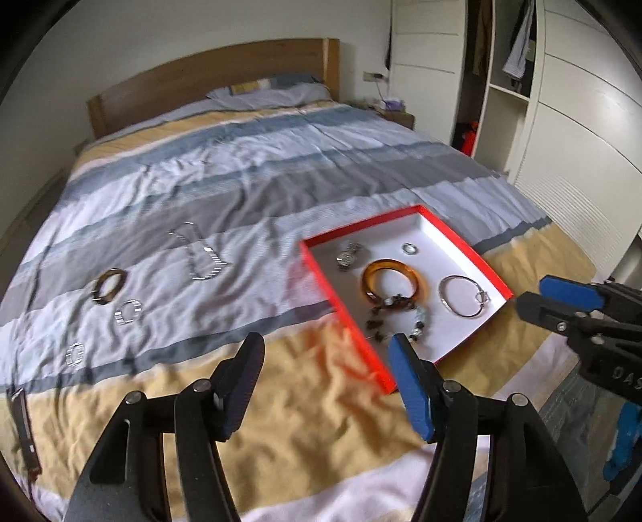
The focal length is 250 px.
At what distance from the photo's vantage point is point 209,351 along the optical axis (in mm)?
241

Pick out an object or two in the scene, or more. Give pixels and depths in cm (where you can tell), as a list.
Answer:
- beaded bracelet (397, 321)
- dark bangle (108, 287)
- ring (410, 249)
- dark strap (26, 430)
- wooden headboard (225, 72): 112.3 cm
- watch (348, 257): 33.2 cm

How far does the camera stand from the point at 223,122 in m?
0.98

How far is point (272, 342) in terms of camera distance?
25.4cm

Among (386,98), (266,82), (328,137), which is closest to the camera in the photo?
(328,137)

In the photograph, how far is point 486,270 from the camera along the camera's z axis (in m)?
0.28

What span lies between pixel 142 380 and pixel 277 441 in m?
0.17

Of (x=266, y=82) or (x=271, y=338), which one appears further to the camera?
(x=266, y=82)

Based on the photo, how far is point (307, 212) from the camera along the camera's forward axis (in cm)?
41.1

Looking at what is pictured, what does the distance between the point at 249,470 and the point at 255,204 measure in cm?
40.9

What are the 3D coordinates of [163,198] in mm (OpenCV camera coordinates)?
(-386, -179, 475)

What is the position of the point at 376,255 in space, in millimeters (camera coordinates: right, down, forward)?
(70, -26, 344)

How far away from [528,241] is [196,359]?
569 millimetres

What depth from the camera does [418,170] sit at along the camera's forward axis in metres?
0.54

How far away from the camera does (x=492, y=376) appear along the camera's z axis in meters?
0.21

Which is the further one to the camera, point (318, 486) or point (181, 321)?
point (181, 321)

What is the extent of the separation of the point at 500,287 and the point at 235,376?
325 mm

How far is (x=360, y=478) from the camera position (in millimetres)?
160
